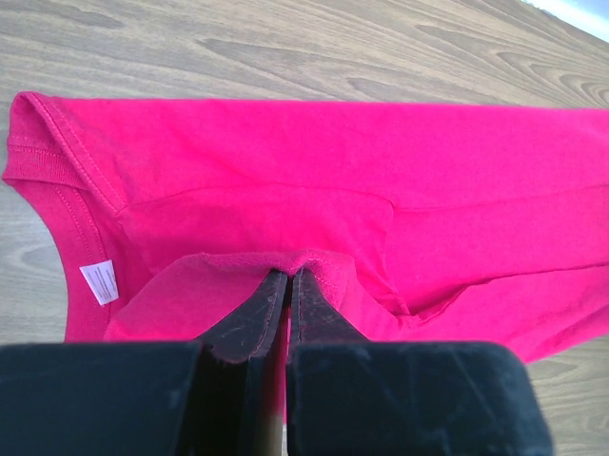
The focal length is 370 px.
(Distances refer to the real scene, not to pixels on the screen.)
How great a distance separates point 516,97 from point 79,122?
0.39m

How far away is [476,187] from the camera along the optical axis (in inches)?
13.85

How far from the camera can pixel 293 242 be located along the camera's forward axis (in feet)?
0.95

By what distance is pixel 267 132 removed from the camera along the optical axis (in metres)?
0.28

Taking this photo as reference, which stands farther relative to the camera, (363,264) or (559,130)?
(559,130)

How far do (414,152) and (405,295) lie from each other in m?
0.13

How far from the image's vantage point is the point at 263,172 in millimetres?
279

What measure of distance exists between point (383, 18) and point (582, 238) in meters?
0.32

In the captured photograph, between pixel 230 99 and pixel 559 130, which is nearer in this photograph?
pixel 230 99

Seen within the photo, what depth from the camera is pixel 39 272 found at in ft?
0.78

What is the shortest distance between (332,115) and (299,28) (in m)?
0.07

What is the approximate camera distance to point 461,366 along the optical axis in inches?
1.29

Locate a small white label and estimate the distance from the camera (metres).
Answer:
(100, 281), 0.231 metres

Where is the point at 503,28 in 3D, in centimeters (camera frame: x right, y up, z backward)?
(19.9, 20.8, -37.3)

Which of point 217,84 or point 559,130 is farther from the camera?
point 559,130

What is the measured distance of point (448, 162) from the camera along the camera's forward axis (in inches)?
13.39

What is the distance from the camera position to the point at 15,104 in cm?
21.9

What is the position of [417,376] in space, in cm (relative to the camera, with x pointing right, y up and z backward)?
(1.0, -1.3, -3.2)
